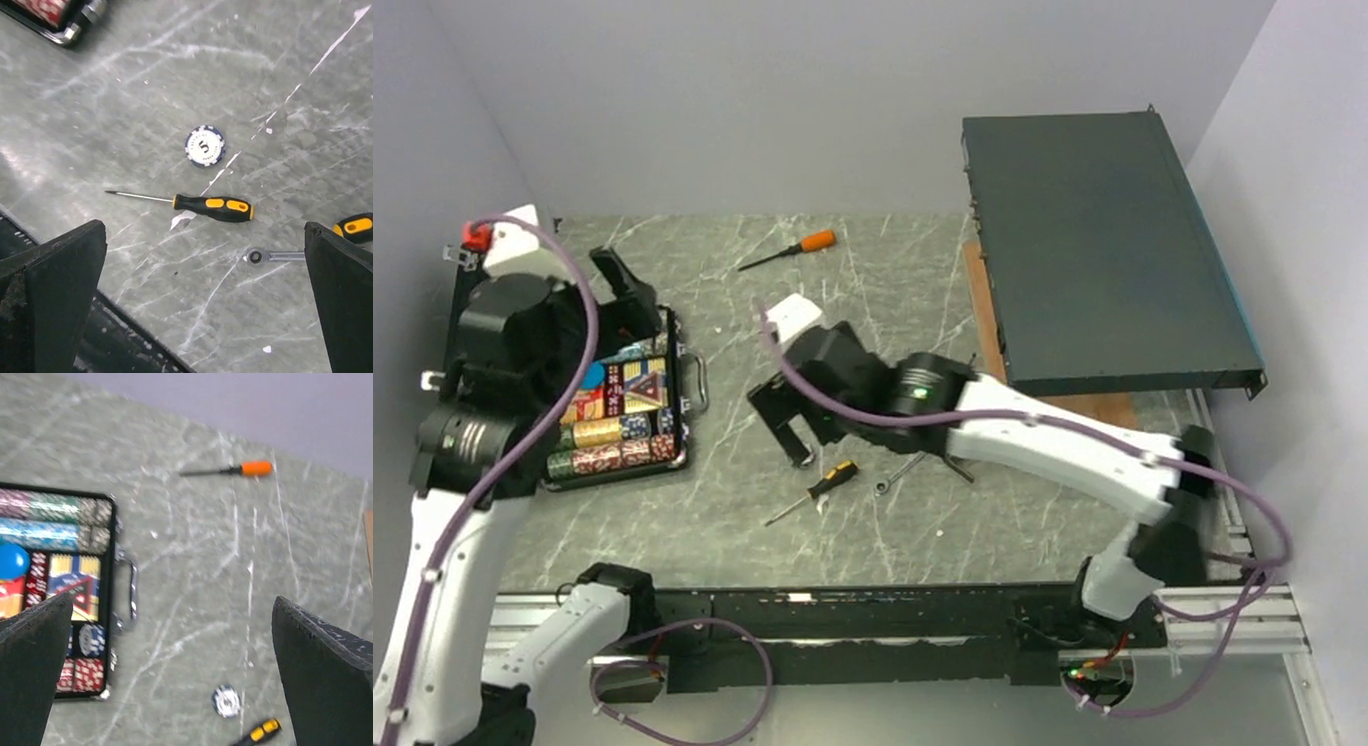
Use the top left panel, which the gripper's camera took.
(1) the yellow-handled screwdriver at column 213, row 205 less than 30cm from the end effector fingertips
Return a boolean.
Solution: True
